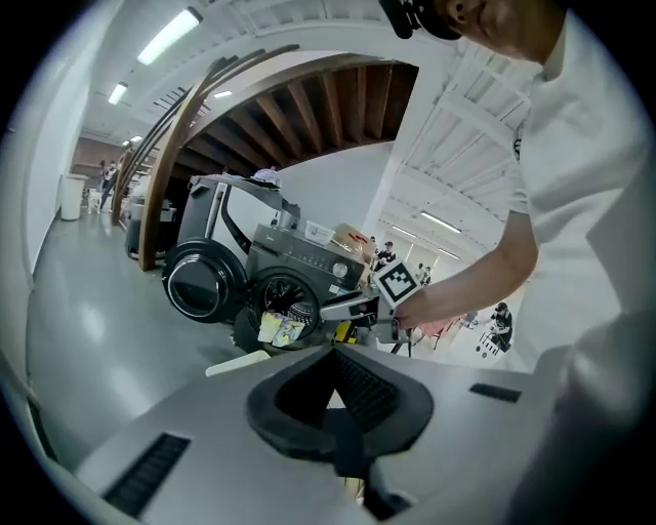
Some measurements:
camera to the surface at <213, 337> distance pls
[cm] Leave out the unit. 88.9
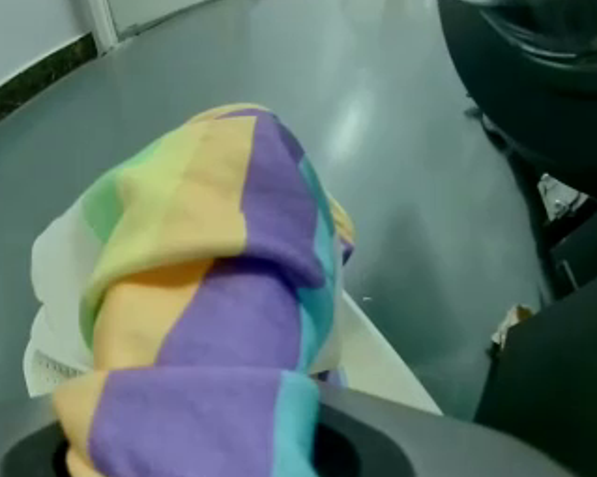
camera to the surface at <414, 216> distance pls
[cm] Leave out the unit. 54.1
